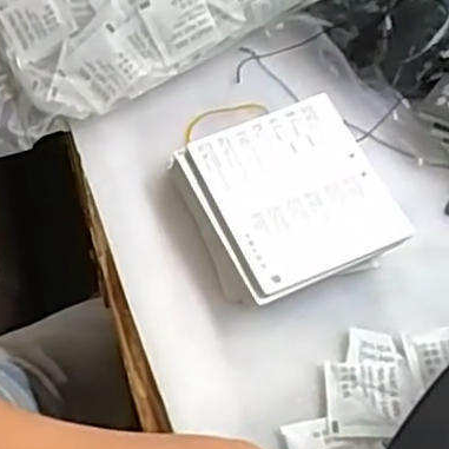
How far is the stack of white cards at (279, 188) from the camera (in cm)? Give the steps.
Opposite edges: (203, 237), (372, 166)
True size ≈ 10.5 cm
Size in pixels = √((372 − 203)² + (237 − 166)²) = 183 px
Focal length ≈ 790 px
Depth = focal length × true size ÷ size in pixels = 790 × 10.5 ÷ 183 = 45.3 cm
